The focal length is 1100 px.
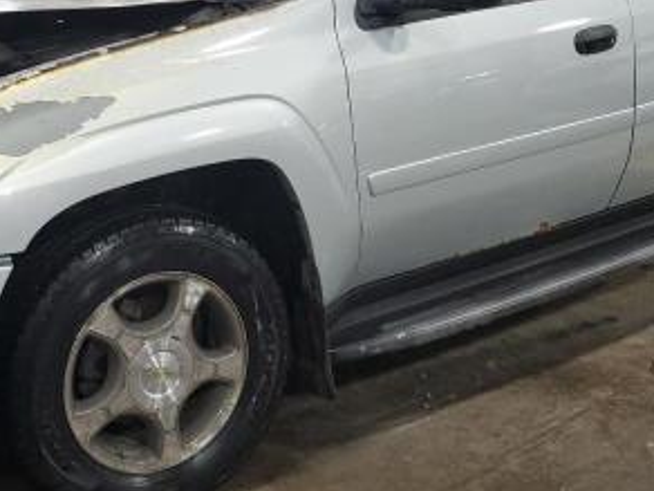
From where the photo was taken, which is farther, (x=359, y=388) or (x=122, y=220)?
(x=359, y=388)

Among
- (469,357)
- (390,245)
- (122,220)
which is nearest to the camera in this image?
(122,220)

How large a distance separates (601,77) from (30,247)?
1840 millimetres

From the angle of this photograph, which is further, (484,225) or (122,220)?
(484,225)

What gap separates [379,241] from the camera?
301 cm

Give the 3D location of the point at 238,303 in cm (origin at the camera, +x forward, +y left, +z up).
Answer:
(276, 22, -14)

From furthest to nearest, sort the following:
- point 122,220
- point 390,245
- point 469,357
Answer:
point 469,357 > point 390,245 > point 122,220

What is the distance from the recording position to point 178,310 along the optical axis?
2691 millimetres

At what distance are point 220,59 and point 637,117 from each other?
1561 mm

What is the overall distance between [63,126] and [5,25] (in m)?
0.55

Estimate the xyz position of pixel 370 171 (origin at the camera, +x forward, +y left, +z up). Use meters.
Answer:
(2.88, -0.11, 0.20)

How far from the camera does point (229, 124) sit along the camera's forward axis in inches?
101

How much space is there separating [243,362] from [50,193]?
0.73 m

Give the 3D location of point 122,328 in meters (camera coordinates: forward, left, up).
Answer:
(2.63, 0.49, -0.20)

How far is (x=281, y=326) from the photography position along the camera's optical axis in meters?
2.85

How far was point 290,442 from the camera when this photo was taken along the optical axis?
3.21 m

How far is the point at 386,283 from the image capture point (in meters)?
3.14

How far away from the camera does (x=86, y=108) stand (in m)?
2.42

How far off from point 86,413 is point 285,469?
0.67 meters

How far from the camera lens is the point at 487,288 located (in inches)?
130

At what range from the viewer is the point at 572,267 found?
353cm

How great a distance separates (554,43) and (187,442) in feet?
5.05

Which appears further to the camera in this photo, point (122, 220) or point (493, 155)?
point (493, 155)
